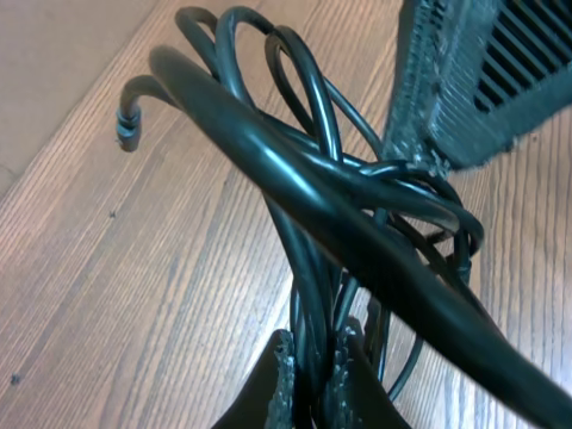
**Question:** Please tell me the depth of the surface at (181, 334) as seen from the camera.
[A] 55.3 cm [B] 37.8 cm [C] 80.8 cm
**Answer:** B

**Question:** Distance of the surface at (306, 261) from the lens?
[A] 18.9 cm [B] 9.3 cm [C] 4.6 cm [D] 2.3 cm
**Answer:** B

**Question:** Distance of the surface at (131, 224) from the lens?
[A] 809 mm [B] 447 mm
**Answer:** B

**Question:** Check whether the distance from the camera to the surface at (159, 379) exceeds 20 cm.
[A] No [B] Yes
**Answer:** B

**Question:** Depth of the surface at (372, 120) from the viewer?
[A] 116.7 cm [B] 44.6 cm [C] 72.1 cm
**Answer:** B

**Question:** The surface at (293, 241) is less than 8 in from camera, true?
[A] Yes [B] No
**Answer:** A

